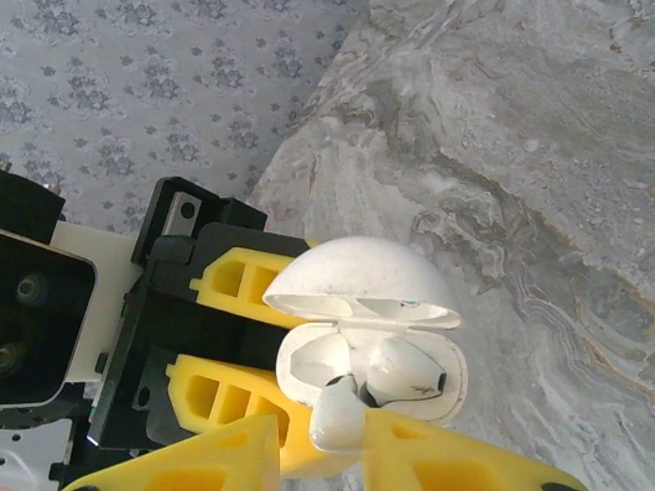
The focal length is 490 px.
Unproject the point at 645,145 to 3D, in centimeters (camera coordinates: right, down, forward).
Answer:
(19.3, -6.1, 29.6)

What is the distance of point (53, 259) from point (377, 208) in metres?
0.35

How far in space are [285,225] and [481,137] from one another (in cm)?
25.0

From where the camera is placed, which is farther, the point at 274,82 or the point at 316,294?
the point at 274,82

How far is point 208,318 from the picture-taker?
6.78 inches

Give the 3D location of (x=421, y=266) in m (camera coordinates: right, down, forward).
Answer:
(0.020, 0.004, 0.102)

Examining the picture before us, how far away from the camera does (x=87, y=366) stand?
0.16m

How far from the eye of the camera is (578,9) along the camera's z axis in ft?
1.23

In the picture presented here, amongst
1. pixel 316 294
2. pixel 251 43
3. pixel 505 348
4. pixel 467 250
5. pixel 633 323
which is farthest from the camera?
pixel 251 43

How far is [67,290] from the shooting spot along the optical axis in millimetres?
130

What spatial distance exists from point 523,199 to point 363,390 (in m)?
0.28

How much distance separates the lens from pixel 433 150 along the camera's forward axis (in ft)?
1.41

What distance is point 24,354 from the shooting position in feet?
0.39

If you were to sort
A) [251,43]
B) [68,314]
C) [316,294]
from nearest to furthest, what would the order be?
[316,294]
[68,314]
[251,43]

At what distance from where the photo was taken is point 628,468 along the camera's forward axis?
0.24 m

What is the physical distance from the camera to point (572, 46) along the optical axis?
14.34 inches

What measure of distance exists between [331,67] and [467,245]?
0.37 m

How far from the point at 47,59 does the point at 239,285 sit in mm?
538

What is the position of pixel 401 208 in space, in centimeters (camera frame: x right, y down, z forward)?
(6.5, -3.3, 43.1)

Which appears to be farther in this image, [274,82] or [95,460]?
[274,82]

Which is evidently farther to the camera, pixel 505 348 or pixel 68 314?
pixel 505 348

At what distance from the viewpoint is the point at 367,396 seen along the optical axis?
10.7 centimetres

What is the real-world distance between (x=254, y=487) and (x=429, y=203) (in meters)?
0.36
